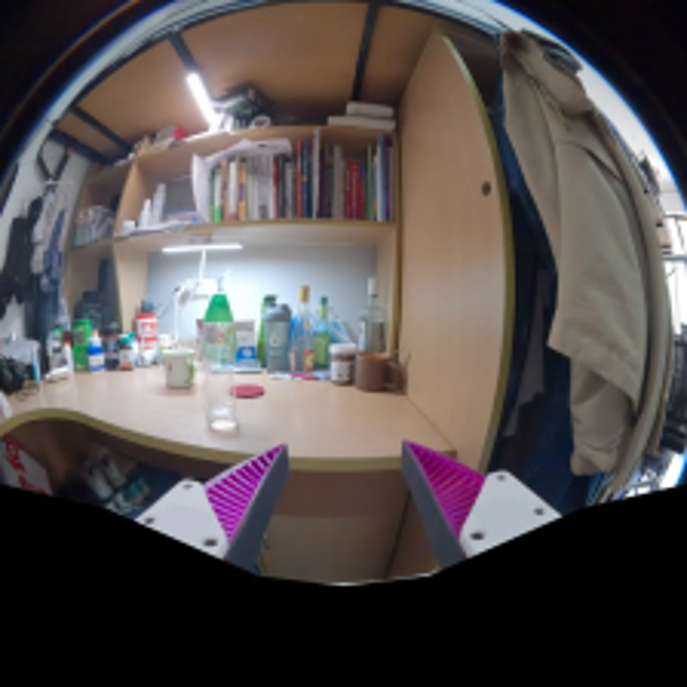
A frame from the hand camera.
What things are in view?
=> A desk, books on a shelf, bottles, mugs, a clear glass, a red disc, lit lamps and a beige coat are in view.
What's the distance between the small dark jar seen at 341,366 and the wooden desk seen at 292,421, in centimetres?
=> The actual distance between the small dark jar seen at 341,366 and the wooden desk seen at 292,421 is close to 28.8 centimeters.
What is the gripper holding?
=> The gripper is open and holding nothing.
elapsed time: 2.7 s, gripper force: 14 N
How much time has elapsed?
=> 2.7 s have elapsed.
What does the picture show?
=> A fisheye view of a cluttered wooden desk with bottles, cups and bookshelves, a coat hanging on the right, and two gripper fingers in front.
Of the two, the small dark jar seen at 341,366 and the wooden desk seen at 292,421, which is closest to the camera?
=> Of the small dark jar seen at 341,366 and the wooden desk seen at 292,421, the shallower in depth is the wooden desk.
